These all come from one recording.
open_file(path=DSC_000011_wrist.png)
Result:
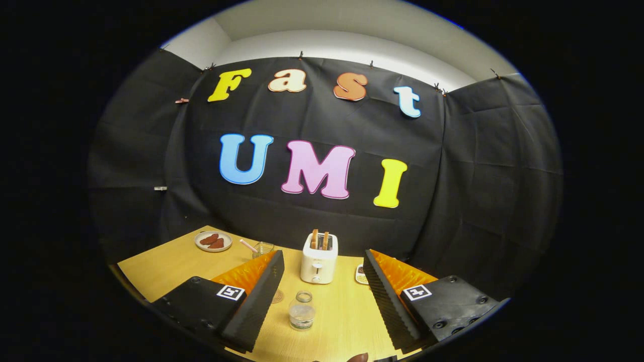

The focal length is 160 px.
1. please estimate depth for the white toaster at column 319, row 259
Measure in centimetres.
The white toaster at column 319, row 259 sits 48.0cm from the camera.
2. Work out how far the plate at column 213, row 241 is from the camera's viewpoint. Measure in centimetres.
From where the picture was taken, the plate at column 213, row 241 is about 62.0cm away.
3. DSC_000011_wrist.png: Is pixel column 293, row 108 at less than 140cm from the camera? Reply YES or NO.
YES
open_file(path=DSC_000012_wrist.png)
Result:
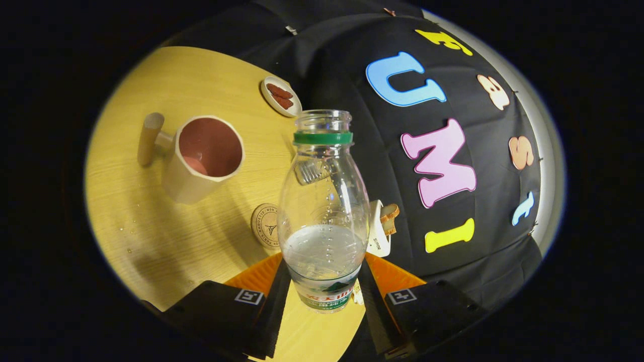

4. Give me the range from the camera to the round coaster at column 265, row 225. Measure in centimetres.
The round coaster at column 265, row 225 is at a depth of 24.7cm.
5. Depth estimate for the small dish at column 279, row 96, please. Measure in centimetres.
From where the picture was taken, the small dish at column 279, row 96 is about 48.9cm away.
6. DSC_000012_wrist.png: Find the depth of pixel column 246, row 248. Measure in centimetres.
From the lens, pixel column 246, row 248 is about 20.6cm away.
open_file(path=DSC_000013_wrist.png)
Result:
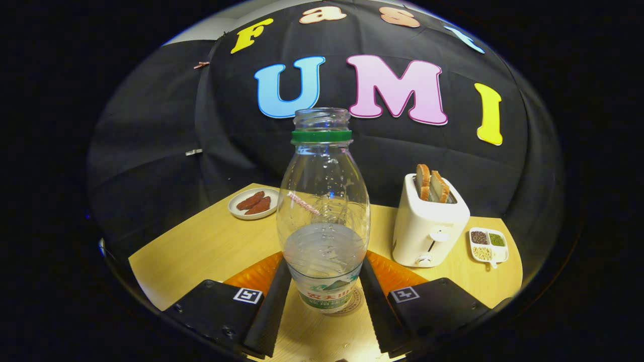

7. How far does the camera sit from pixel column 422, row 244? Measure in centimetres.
The distance between the lens and pixel column 422, row 244 is 23.5cm.
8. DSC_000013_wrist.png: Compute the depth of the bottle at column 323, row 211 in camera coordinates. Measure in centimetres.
The depth of the bottle at column 323, row 211 is 8.5cm.
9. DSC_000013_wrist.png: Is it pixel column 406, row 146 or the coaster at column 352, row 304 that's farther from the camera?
Between pixel column 406, row 146 and the coaster at column 352, row 304, the one lying at greater depth is pixel column 406, row 146.
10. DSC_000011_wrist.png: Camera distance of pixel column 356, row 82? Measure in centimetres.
The distance from the camera to pixel column 356, row 82 is 79.3cm.
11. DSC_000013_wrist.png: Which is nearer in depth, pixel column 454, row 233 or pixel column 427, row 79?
Looking at pixel column 454, row 233 and pixel column 427, row 79, the camera sits closer to pixel column 454, row 233.
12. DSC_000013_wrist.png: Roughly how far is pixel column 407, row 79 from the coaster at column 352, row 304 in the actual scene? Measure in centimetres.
Measured in 3D, the distance from pixel column 407, row 79 to the coaster at column 352, row 304 is 67.9cm.
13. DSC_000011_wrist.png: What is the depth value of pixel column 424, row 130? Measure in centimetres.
Pixel column 424, row 130 is at a depth of 81.9cm.
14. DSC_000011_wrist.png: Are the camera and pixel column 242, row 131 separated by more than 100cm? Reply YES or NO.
NO
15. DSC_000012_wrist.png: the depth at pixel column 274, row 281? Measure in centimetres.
In camera coordinates, pixel column 274, row 281 has a depth of 9.0cm.
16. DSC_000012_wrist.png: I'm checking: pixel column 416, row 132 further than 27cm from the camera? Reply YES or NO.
YES
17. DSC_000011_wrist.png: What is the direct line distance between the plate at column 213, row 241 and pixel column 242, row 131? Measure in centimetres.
In the real scene, the plate at column 213, row 241 and pixel column 242, row 131 are separated by 68.4cm, point to point.
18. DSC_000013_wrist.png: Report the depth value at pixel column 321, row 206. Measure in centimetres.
The distance from the camera to pixel column 321, row 206 is 8.5cm.
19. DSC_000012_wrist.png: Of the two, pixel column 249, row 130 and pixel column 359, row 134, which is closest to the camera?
Between pixel column 249, row 130 and pixel column 359, row 134, the one closer to the camera is pixel column 249, row 130.
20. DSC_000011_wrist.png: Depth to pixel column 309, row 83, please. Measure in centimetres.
From where the picture was taken, pixel column 309, row 83 is about 77.8cm away.
